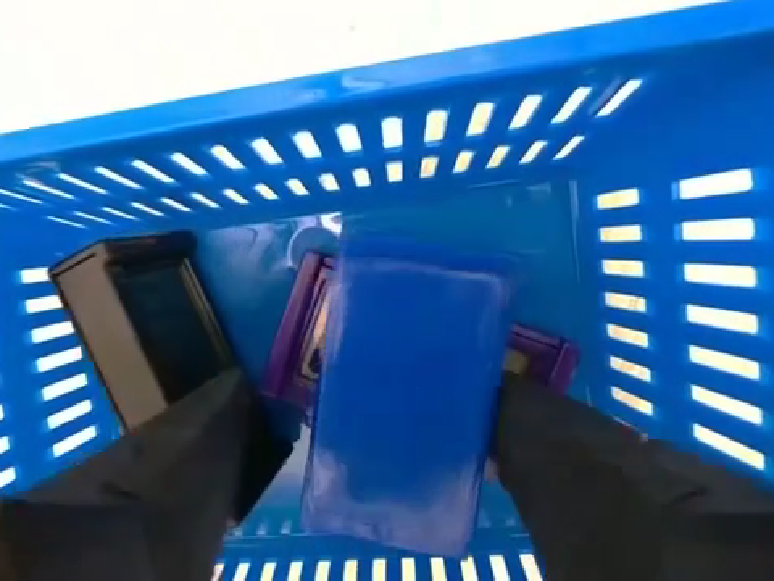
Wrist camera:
Q: What do the fingertips have to move, sideways, up/down and forward/back, to reach the blue basket at column 605, row 150 (meters)? No need to be exact. Digits only. Use signs: + is right and up and forward.
A: (0.05, 0.05, 0.01)
